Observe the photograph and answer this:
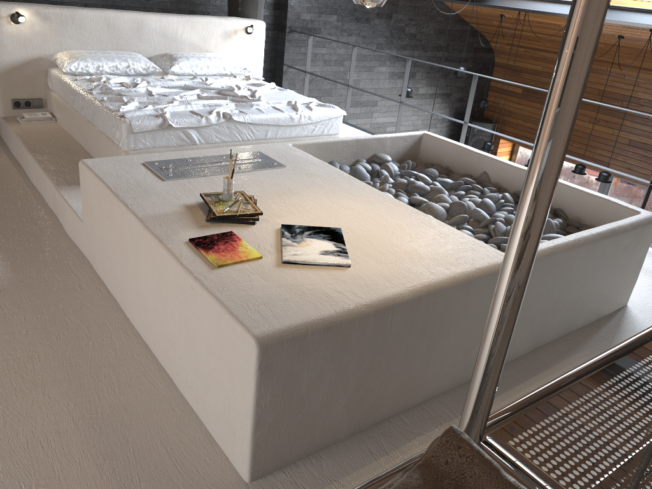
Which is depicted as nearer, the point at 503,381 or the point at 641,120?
the point at 503,381

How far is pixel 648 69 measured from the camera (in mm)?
8082

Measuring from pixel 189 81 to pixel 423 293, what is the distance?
3532 mm

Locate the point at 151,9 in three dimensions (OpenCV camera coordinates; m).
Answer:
(-2.06, -2.77, 6.67)

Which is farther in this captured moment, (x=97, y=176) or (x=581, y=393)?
(x=97, y=176)

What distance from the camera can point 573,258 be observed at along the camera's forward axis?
2679 millimetres

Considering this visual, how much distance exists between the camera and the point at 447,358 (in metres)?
2.34

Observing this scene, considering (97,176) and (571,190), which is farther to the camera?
(571,190)

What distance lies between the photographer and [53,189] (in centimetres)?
357

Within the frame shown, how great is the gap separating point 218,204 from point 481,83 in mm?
9080

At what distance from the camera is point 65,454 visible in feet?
6.33

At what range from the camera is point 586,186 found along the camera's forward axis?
392 inches

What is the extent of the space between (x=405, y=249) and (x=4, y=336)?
5.86 ft

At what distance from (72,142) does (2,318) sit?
2.21m

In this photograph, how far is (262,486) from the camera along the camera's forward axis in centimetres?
190

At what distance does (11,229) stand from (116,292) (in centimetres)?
111

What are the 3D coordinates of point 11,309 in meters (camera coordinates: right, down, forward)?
(-1.48, 0.31, 2.66)

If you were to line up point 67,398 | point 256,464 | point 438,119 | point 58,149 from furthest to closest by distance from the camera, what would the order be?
point 438,119 → point 58,149 → point 67,398 → point 256,464

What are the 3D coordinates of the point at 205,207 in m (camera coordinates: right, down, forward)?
(-0.54, -0.16, 2.54)

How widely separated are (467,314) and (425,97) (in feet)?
26.4

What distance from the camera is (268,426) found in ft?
6.02

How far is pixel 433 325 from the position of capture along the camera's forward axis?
2176mm

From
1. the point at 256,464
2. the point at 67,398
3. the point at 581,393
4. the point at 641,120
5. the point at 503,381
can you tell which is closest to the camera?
the point at 581,393
